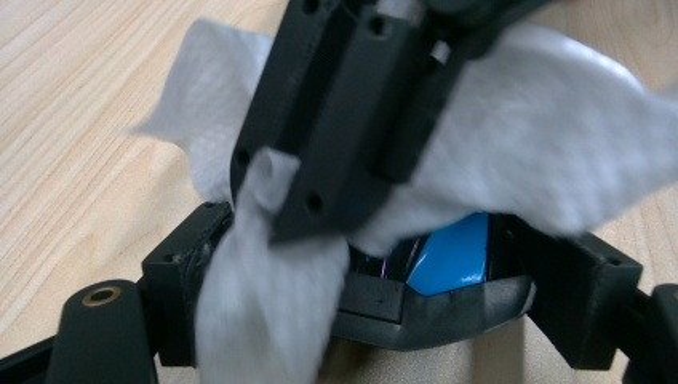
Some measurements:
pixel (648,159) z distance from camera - 4.8 cm.
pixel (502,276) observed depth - 7.5 cm.
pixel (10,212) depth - 12.5 cm.
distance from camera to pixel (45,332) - 10.4 cm.
